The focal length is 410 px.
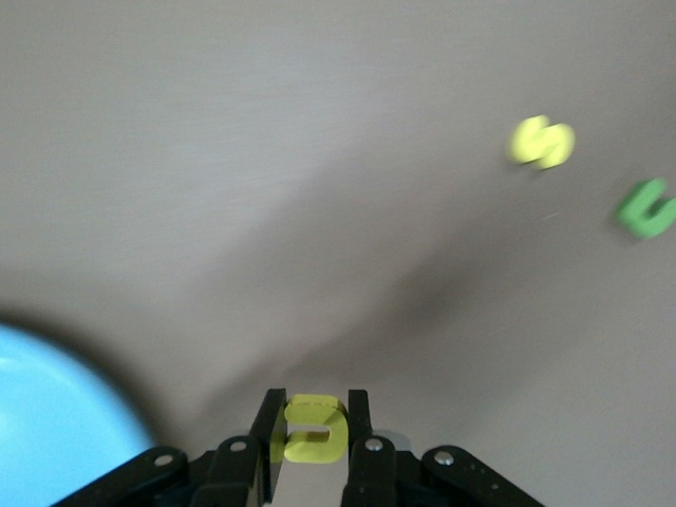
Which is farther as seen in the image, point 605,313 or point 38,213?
point 605,313

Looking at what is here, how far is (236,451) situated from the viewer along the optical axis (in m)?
0.114

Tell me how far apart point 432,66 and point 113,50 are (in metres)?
0.146

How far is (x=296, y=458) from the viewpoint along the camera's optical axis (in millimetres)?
145

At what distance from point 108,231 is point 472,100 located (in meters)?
0.184

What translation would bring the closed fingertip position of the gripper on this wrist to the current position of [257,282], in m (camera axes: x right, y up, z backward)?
(-0.031, 0.050, -0.036)

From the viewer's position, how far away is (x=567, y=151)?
0.201m

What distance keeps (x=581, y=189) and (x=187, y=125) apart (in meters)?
0.194

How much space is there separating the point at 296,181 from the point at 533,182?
0.117m

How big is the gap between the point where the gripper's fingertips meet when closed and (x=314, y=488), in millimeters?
81

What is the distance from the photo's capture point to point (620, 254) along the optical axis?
0.210 meters

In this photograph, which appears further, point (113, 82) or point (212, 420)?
point (212, 420)

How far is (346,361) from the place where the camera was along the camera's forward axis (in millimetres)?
209

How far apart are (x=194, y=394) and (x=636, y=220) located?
9.34 inches

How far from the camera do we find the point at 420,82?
19.2 centimetres

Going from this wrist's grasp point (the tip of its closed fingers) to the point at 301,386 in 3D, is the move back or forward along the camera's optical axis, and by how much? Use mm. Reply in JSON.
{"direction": "forward", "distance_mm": 45}

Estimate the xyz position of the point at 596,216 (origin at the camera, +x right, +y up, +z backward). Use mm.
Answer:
(129, 21, -206)

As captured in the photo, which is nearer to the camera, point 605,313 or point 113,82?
point 113,82

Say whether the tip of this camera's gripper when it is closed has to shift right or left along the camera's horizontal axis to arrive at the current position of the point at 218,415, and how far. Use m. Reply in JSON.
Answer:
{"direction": "left", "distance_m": 0.053}

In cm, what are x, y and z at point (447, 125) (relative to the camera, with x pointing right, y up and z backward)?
(5.1, 6.4, -19.6)

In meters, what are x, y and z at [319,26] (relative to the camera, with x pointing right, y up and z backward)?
(-0.010, 0.106, -0.186)

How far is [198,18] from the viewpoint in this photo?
0.598ft

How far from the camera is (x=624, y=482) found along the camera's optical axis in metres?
0.228

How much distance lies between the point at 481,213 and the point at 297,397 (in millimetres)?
124

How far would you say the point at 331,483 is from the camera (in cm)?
21.7
